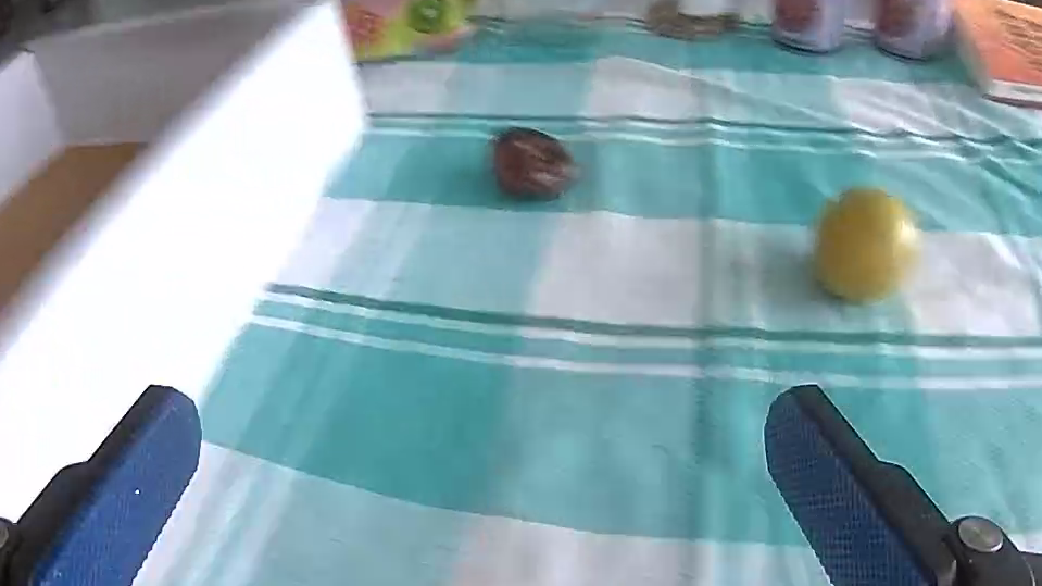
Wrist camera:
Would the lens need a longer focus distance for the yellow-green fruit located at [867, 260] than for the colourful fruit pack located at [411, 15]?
No
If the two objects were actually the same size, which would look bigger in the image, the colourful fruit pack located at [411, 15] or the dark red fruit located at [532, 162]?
The dark red fruit
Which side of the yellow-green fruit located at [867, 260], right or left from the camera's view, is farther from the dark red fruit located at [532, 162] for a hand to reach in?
Right
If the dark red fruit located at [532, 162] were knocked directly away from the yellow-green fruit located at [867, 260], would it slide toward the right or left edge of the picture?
Left
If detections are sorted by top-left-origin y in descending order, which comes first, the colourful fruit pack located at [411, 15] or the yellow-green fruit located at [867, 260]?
The yellow-green fruit
